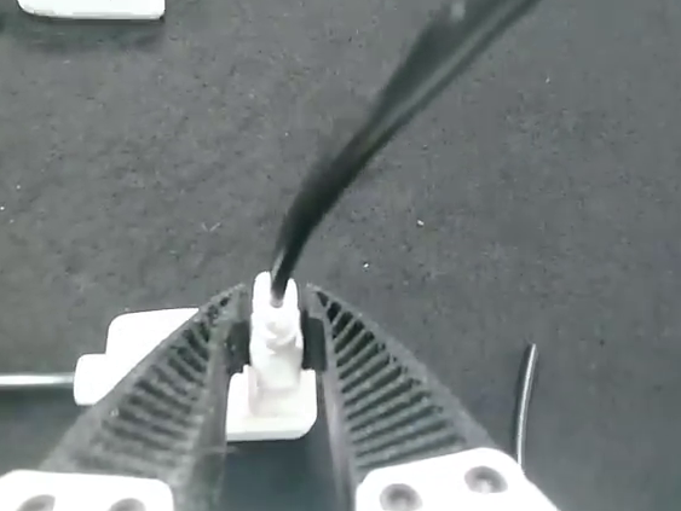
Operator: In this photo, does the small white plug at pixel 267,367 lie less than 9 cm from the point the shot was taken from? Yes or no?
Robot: No.
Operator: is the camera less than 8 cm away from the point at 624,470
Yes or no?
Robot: No.
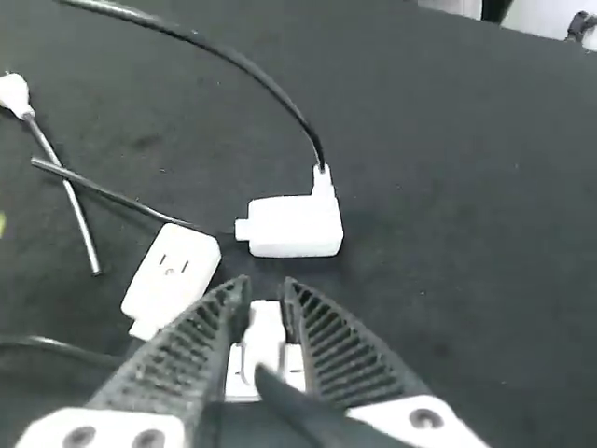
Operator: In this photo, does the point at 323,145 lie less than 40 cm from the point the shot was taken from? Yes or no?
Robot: Yes.
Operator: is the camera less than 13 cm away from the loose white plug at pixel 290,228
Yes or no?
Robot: No.
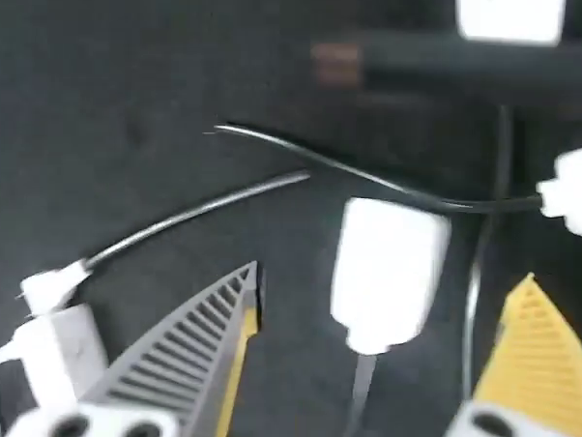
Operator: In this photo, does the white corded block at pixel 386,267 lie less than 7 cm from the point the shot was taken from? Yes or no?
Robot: No.
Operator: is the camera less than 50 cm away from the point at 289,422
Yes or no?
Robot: Yes.
